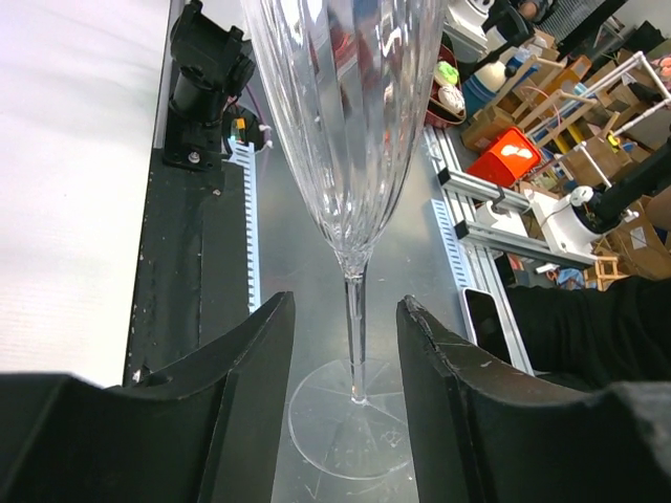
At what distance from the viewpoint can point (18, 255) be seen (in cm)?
35.5

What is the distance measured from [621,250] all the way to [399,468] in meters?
2.87

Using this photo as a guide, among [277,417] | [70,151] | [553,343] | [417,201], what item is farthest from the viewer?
[553,343]

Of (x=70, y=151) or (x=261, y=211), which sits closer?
(x=70, y=151)

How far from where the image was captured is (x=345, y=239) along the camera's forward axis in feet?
0.37

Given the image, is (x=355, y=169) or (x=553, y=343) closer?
(x=355, y=169)

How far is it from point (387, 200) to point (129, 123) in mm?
482

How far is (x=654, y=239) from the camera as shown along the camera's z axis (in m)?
2.56

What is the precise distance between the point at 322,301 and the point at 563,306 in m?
0.66

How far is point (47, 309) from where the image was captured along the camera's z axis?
1.139 ft

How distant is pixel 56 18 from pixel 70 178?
24.6 centimetres

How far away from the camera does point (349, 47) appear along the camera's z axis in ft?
0.28

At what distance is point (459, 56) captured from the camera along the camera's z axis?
1349 millimetres

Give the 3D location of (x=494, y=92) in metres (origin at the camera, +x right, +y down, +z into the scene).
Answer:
(0.971, -1.010, 2.576)

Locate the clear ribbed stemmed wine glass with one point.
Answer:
[346,137]

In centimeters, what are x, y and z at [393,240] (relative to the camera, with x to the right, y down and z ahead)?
(8.1, -1.8, 63.4)

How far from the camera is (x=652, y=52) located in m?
3.32

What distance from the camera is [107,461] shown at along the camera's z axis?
4.3 centimetres
